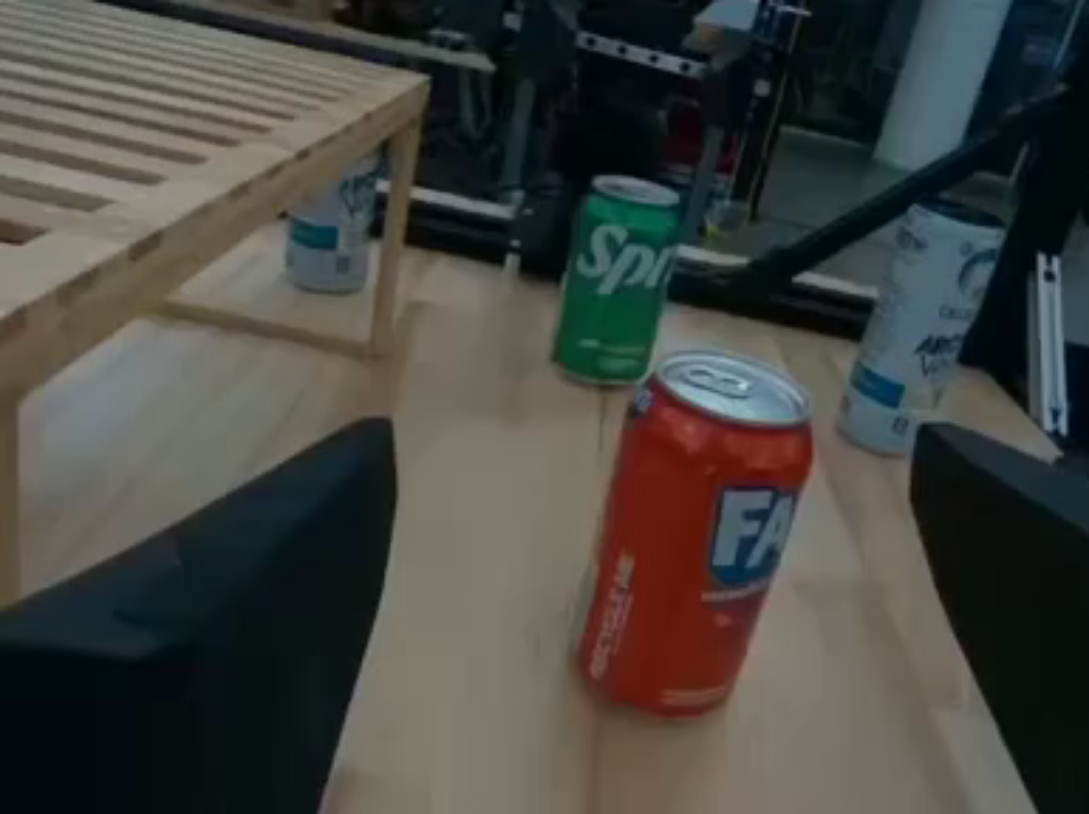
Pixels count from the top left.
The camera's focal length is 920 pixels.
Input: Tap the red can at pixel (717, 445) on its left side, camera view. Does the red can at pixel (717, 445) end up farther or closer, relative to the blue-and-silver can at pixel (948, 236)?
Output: closer
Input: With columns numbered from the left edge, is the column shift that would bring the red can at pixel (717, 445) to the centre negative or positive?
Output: negative
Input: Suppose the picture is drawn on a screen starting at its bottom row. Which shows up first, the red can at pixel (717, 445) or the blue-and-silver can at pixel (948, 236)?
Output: the red can
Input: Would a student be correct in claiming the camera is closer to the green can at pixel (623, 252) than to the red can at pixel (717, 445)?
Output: no
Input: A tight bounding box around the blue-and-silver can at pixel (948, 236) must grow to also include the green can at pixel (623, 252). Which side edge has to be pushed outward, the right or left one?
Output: left
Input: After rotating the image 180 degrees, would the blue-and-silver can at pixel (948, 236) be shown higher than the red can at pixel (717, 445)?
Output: no
